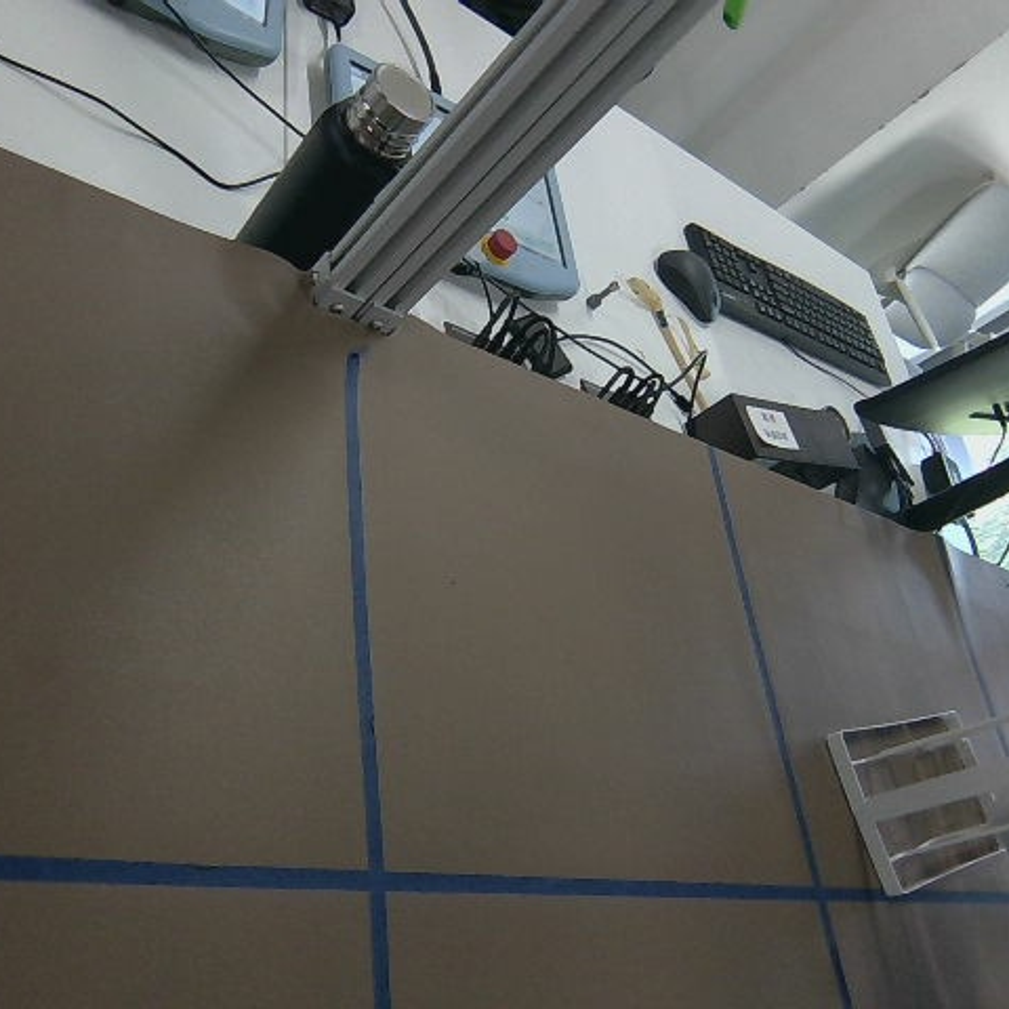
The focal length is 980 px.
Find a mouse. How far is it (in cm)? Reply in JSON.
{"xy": [686, 274], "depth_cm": 123.4}
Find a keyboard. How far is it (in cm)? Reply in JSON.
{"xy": [770, 299], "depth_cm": 138.5}
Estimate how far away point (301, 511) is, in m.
0.585
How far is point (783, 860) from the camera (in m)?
0.715
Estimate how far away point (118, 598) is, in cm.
48.9
